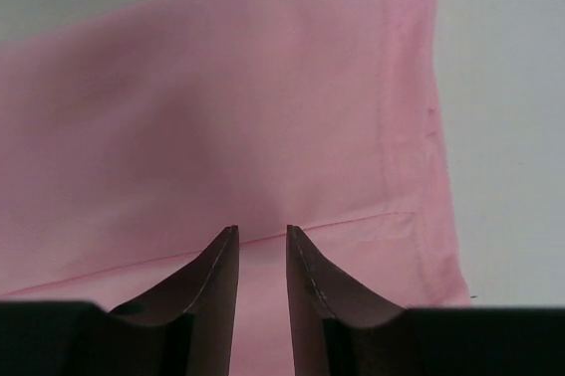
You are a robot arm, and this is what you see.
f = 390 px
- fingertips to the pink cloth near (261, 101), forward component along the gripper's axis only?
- ~0.056 m
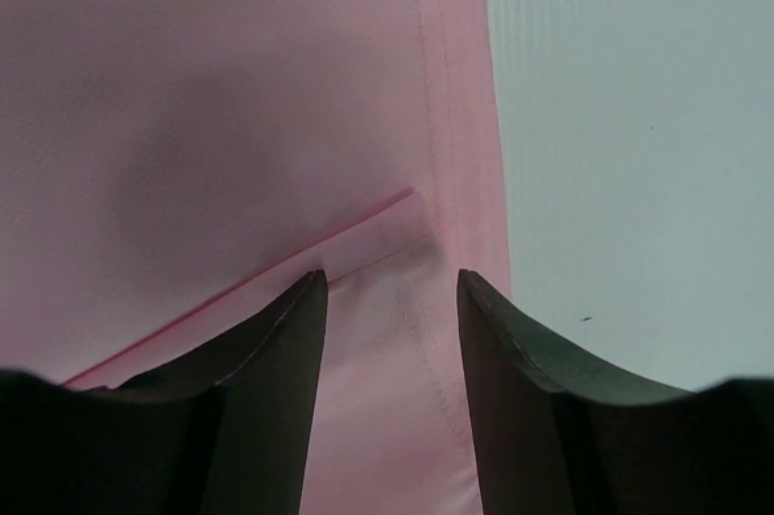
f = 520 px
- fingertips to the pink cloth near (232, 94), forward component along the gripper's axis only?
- ~0.025 m
